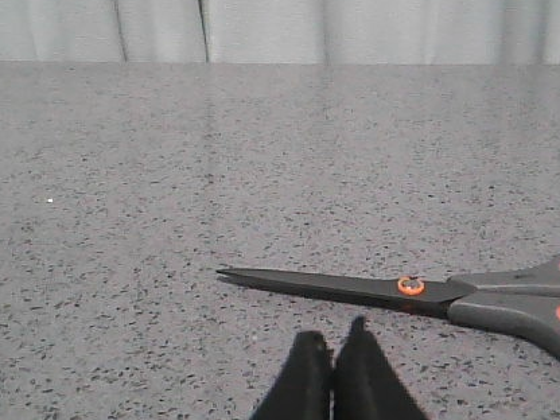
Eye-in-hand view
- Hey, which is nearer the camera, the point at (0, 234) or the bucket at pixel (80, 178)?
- I can't tell, because I don't see any bucket.
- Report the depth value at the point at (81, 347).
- It's 24.8 centimeters away.
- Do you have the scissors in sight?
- yes
